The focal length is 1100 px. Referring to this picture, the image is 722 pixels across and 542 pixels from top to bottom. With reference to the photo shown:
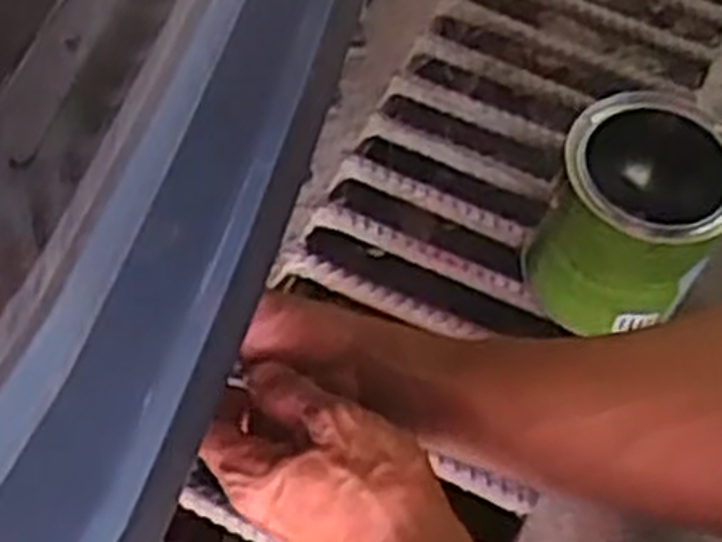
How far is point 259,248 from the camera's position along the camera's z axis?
52.5 cm

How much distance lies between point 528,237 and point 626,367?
333 millimetres

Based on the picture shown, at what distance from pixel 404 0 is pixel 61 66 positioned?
0.707m

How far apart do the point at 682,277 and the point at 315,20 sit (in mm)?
292

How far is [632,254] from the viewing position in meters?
0.676

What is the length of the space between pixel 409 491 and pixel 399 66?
50.7 centimetres

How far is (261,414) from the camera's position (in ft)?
1.665

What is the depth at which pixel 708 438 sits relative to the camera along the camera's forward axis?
41.9cm

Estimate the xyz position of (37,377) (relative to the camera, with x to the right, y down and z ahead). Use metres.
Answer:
(-0.088, 0.029, 0.293)

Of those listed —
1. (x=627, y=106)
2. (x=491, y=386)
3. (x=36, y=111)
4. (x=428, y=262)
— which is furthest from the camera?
(x=428, y=262)

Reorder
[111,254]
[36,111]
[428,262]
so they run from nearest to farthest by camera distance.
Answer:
[36,111] → [111,254] → [428,262]

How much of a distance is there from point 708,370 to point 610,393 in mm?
44

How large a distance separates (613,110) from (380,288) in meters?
0.199

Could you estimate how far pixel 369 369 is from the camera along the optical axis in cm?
52.5

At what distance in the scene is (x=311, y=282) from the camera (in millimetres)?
792

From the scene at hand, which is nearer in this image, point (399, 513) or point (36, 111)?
point (36, 111)

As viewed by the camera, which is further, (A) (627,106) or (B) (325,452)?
(A) (627,106)

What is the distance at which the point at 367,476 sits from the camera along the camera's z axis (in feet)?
1.487

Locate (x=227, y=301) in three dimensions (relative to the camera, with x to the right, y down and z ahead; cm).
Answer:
(-6.2, 1.4, 50.6)

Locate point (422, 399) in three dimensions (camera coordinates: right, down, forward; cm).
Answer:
(2.8, 6.0, 51.2)

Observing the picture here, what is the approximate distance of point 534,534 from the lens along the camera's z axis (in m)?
0.690

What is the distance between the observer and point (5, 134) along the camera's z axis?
0.722ft

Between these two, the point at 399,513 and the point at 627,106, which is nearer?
the point at 399,513
